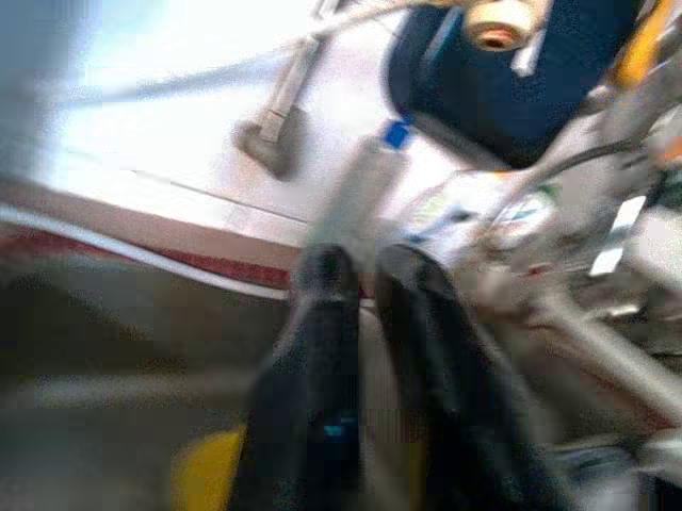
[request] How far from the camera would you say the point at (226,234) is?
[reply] Depth: 48.7 centimeters.
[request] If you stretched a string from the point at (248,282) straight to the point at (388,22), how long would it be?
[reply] Straight line: 31.1 centimeters.
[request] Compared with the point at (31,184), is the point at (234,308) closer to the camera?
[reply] No.
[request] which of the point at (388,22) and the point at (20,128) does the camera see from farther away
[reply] Probably the point at (388,22).
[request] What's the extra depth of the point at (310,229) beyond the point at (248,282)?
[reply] Around 8.8 centimeters, I think.
